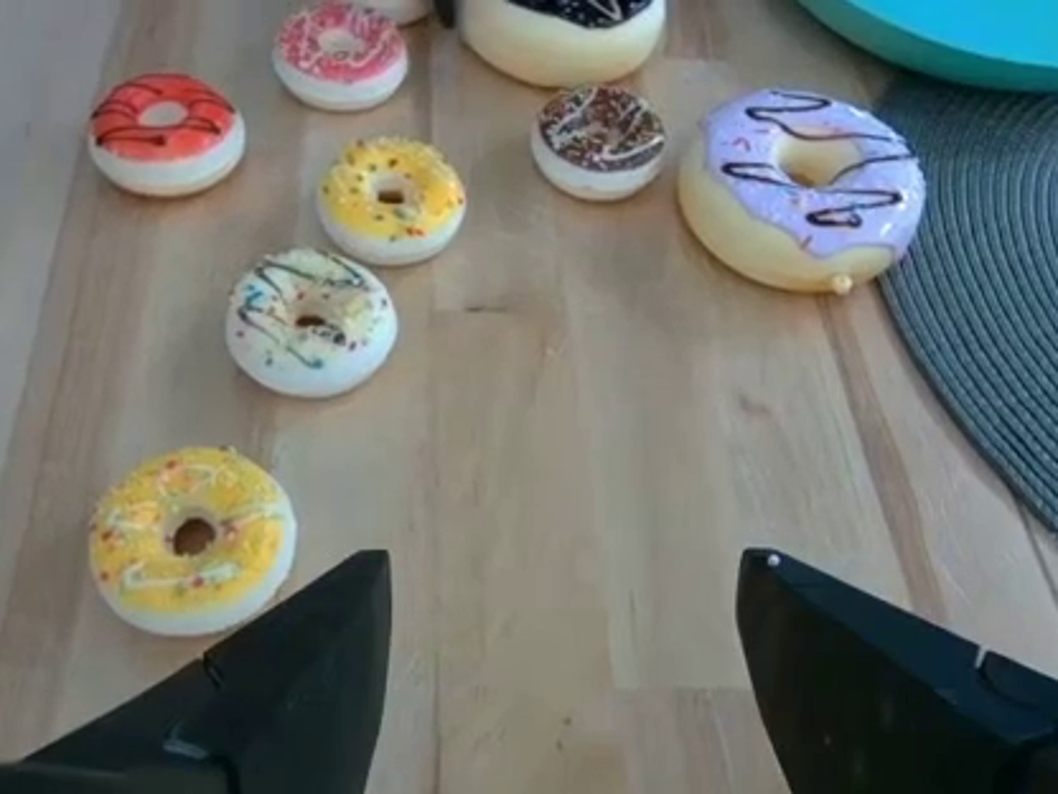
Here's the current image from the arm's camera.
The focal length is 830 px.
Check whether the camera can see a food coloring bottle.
nope
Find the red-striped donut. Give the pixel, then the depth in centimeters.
(166, 128), 27 centimeters
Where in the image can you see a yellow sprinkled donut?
(192, 533)
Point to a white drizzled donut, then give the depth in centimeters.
(311, 321), 24 centimeters
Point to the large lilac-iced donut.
(799, 187)
